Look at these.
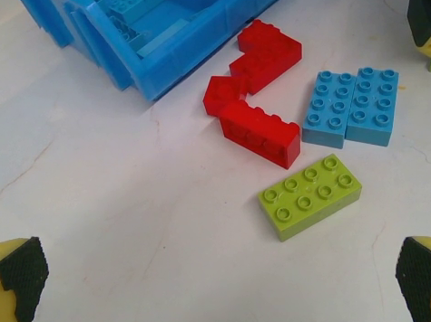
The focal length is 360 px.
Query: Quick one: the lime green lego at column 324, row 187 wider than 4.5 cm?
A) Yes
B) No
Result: B) No
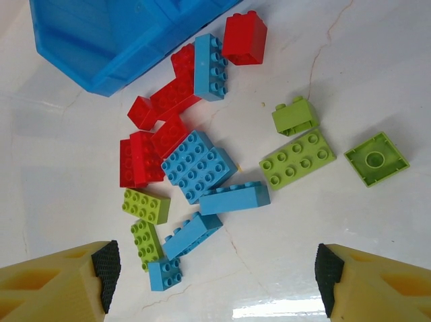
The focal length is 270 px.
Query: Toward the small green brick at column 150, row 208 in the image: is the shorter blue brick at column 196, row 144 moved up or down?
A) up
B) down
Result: B) down
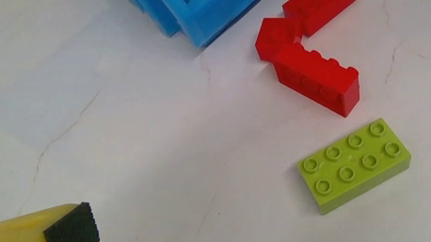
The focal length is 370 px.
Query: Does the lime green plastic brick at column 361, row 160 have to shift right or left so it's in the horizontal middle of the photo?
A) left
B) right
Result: A) left
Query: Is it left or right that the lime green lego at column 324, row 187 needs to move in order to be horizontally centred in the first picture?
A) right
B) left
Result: B) left
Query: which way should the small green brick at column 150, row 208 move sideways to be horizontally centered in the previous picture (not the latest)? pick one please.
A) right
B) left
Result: A) right
